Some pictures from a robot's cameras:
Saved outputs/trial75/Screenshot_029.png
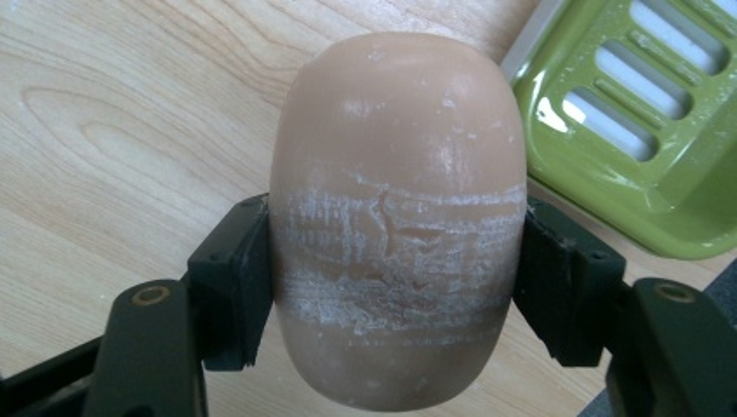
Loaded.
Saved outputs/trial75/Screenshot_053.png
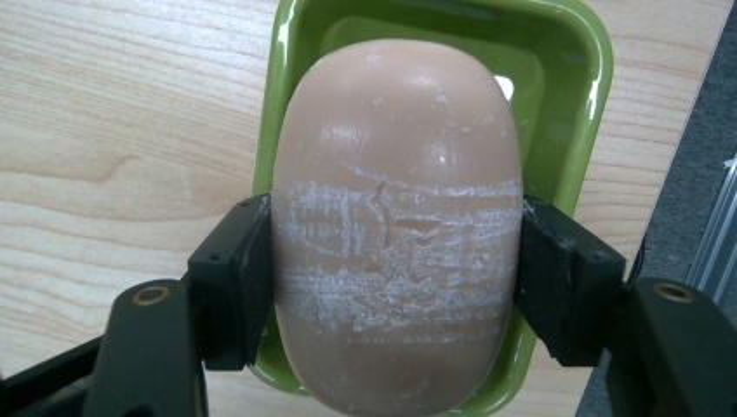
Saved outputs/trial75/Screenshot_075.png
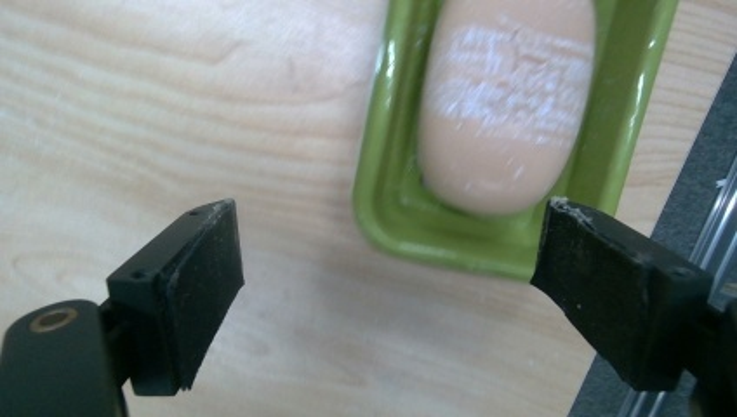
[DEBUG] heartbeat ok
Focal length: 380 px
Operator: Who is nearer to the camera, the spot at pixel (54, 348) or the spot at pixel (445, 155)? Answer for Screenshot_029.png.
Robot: The spot at pixel (445, 155).
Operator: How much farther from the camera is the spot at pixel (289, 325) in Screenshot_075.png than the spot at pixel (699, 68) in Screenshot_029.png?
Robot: 4.7 cm.
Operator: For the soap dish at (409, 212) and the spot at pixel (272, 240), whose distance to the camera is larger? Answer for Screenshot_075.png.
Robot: The spot at pixel (272, 240).
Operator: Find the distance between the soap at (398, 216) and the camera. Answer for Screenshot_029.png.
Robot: 6.7 cm.
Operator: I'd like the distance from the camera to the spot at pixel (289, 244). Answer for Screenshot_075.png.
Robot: 17.3 cm.
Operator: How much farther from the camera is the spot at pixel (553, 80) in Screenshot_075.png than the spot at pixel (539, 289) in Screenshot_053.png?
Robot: 4.7 cm.
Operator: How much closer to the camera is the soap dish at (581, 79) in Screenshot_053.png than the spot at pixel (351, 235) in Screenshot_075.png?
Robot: 6.4 cm.
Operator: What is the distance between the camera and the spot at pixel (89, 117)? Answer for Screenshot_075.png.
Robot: 16.8 cm.
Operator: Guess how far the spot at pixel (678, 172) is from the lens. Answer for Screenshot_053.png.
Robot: 83.5 cm.
